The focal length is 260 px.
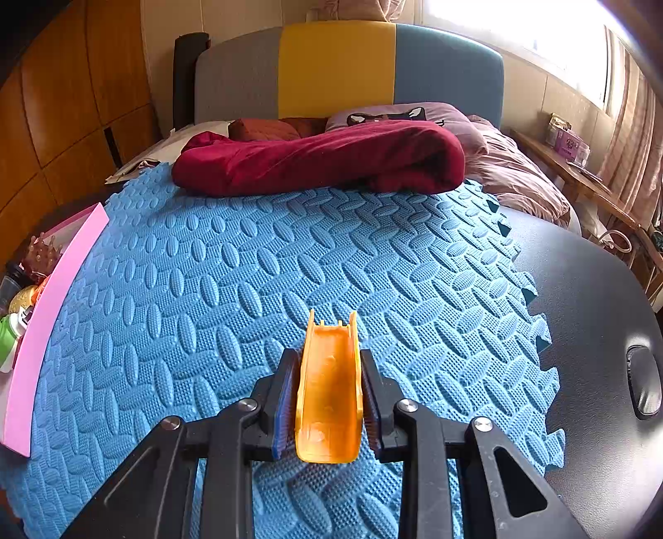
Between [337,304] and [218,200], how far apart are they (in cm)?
17.6

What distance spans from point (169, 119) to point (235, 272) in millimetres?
1474

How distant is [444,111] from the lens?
450mm

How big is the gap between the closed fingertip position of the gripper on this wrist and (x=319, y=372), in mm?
25

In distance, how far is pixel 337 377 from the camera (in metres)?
0.102

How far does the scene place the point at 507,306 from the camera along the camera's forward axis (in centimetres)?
15.0

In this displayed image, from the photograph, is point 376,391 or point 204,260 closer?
point 376,391

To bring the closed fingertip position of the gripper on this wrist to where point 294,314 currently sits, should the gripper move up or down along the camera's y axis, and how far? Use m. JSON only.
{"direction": "up", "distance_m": 0.022}

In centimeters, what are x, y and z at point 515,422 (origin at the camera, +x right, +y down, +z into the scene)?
(10.7, 7.5, 9.9)

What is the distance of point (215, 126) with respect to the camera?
0.565 meters

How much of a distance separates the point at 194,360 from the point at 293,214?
0.472ft

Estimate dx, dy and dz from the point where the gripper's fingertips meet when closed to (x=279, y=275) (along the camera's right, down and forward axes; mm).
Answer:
(-32, -46, 39)

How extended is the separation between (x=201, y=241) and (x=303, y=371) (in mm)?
153

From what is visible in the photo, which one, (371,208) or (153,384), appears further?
(371,208)

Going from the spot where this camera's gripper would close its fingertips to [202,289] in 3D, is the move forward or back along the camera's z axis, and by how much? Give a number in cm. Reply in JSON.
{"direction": "forward", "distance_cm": 3.0}

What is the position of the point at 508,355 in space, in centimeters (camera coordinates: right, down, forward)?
(11.5, 4.2, 12.7)

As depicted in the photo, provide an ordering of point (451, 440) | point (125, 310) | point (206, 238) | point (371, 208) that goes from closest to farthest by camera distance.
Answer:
point (451, 440), point (125, 310), point (206, 238), point (371, 208)

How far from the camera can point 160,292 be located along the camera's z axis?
158 mm

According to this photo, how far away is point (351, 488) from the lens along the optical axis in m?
0.087

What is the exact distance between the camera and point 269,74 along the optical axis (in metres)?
0.608

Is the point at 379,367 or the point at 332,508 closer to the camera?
the point at 332,508

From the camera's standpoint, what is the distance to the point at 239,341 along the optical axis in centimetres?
13.6

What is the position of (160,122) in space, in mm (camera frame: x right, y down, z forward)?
(-941, -951, 986)

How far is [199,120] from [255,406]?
3.548 ft

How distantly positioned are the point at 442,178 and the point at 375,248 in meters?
0.104

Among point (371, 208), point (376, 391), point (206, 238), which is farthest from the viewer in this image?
point (371, 208)

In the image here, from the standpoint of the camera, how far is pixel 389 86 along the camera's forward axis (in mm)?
574
